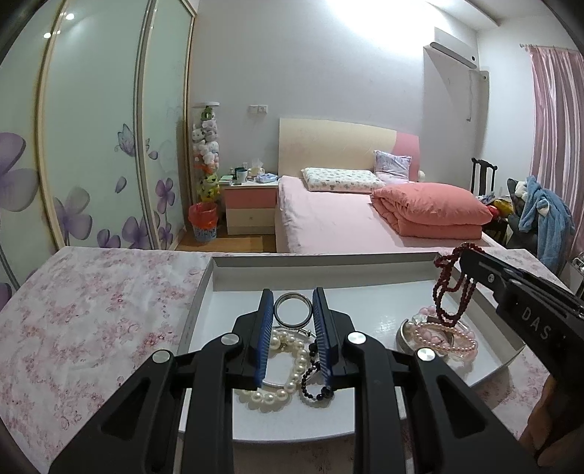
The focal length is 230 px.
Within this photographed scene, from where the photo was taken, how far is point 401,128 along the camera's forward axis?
2.037m

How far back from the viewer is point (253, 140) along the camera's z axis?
1.996 m

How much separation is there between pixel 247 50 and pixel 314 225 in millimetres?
1822

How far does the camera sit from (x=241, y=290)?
0.265 metres

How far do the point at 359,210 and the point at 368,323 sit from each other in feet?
4.283

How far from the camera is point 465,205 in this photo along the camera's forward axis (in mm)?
1053

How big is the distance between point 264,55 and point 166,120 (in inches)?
42.54

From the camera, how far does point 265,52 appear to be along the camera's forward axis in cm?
162.7

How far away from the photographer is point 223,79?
170.3 centimetres

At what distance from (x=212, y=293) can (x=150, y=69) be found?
162.0 cm

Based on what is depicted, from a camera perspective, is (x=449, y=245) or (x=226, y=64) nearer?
(x=449, y=245)

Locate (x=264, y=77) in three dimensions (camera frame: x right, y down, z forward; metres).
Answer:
(-0.258, -1.483, 1.738)

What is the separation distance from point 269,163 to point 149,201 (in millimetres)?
1187

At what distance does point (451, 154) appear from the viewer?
218.3 cm

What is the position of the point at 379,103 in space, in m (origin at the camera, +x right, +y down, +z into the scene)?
(0.880, -1.359, 1.915)

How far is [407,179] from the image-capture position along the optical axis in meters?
2.044

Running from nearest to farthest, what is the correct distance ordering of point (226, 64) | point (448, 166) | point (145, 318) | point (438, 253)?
point (145, 318), point (438, 253), point (226, 64), point (448, 166)

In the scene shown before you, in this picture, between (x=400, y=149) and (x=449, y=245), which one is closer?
(x=449, y=245)

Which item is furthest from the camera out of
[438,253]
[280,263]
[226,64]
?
[226,64]

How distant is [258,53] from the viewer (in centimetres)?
162.3

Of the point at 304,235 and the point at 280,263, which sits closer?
the point at 280,263

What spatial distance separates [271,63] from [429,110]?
5.833ft

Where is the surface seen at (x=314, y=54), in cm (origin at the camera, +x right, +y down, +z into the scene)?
(20.8, -174.1, 167.1)
